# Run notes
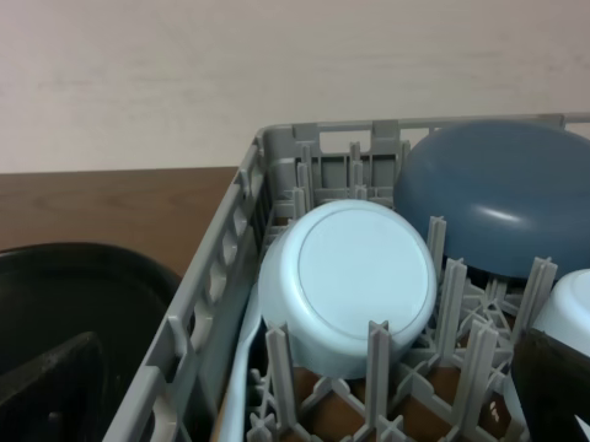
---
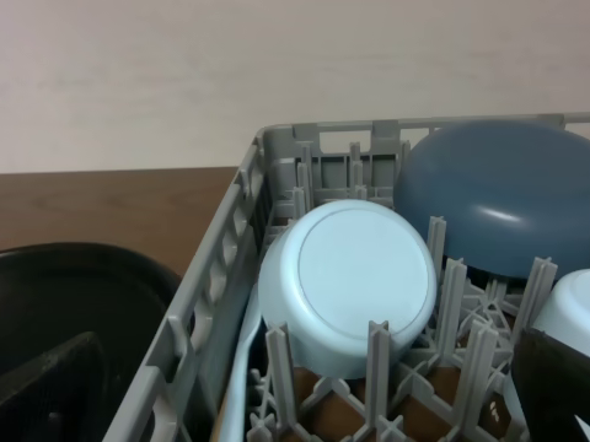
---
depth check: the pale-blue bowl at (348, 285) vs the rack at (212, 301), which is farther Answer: rack
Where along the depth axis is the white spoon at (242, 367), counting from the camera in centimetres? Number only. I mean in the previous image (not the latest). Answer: 26.7
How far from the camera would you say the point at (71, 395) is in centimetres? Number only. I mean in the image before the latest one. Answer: 8.2
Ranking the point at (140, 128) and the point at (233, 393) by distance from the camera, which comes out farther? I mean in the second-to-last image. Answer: point at (140, 128)
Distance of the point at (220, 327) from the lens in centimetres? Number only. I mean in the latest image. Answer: 26.8
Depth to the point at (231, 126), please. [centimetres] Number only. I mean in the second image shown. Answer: 60.0
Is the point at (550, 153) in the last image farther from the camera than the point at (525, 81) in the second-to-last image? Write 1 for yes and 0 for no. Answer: 0
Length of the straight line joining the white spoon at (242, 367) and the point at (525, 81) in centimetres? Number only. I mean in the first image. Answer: 51.4
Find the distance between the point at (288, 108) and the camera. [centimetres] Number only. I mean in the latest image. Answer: 57.6
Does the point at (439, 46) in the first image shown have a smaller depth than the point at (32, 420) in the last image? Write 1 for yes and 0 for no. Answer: 0
